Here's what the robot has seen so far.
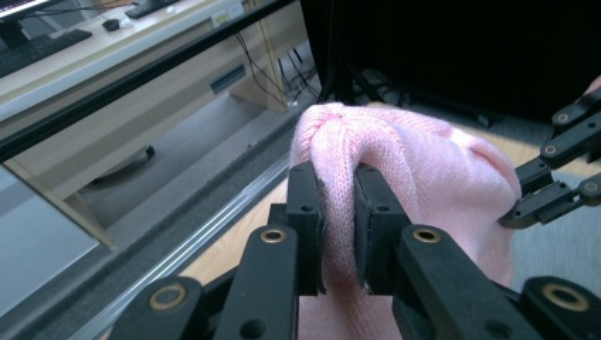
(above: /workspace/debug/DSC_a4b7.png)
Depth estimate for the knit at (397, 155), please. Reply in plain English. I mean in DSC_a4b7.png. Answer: Around 0.12 metres.
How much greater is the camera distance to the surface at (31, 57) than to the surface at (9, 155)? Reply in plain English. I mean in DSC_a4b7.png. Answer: The surface at (31, 57) sits 0.37 metres further back.
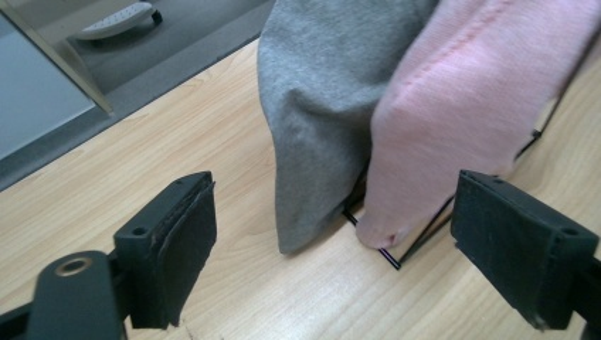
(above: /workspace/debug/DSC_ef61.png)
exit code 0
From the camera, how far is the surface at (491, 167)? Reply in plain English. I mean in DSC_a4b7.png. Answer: Around 0.18 metres.
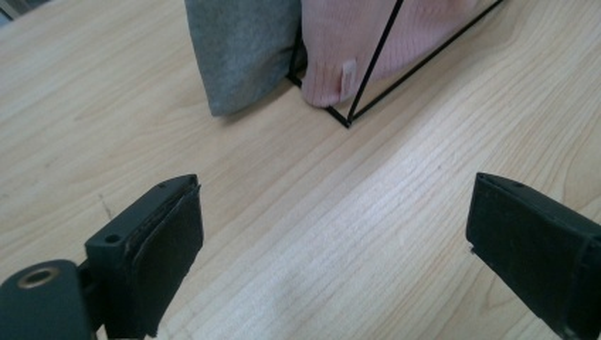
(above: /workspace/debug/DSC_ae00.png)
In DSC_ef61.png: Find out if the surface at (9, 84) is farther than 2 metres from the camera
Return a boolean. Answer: false
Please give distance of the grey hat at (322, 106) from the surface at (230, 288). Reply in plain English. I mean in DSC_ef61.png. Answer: ~0.17 metres
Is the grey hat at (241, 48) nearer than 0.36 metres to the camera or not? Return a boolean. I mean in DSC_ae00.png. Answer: true
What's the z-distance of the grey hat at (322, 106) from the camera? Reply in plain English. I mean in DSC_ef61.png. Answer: Maybe 0.17 metres.
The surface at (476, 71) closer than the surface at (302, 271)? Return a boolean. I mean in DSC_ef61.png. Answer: true
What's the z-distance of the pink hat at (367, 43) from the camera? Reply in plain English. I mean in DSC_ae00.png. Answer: Roughly 0.18 metres.
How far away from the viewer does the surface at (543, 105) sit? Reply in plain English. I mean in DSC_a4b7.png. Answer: 1.26 metres.
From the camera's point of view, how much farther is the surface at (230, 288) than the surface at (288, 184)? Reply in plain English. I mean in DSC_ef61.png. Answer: The surface at (230, 288) sits 0.06 metres further back.
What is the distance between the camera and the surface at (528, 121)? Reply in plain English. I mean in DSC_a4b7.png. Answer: It's about 1.41 metres away.
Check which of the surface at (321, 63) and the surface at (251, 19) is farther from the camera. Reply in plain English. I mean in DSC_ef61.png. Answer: The surface at (251, 19) is more distant.
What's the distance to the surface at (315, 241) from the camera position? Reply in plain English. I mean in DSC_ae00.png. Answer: That's 0.18 metres.
